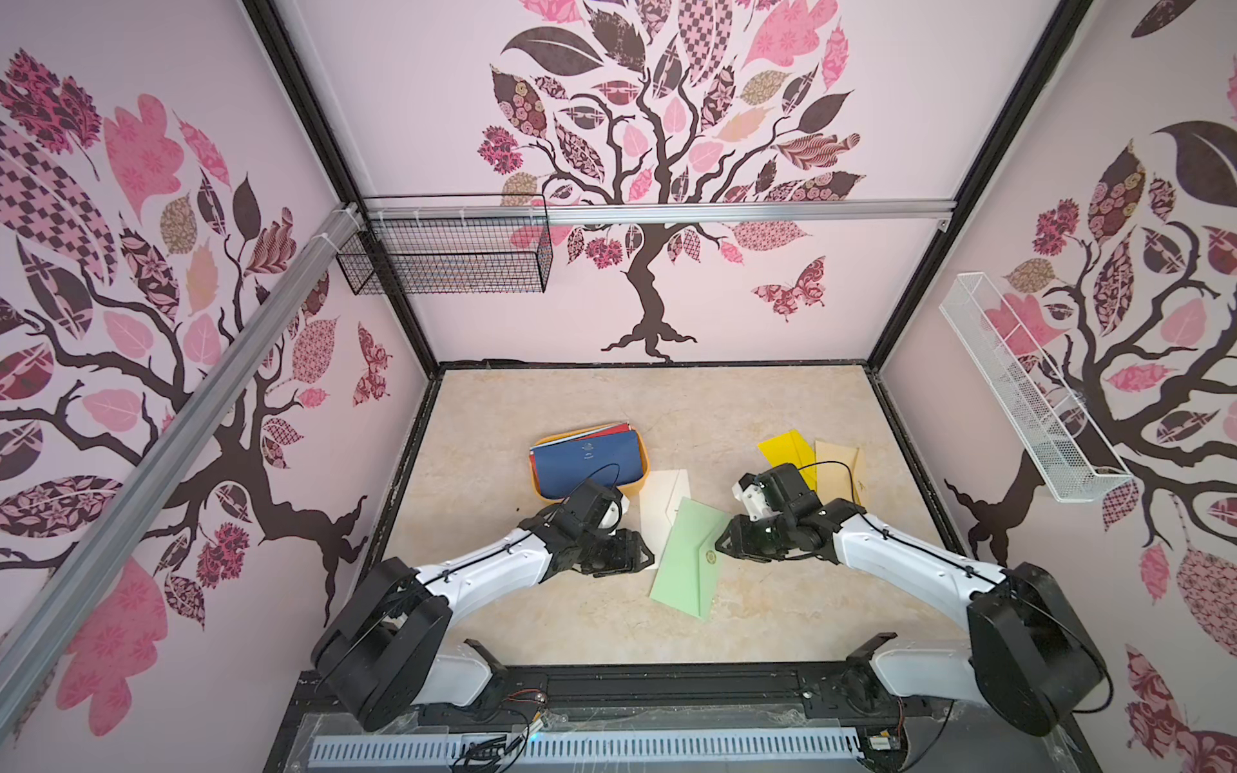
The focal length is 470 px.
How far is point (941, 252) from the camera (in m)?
0.99
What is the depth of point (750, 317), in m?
1.18
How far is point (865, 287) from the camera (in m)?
1.11
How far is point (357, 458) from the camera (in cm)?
96.7
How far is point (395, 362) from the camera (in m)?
1.09
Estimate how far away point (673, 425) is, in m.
1.11
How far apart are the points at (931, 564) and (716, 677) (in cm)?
43.9
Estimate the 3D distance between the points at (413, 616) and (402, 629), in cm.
1.4
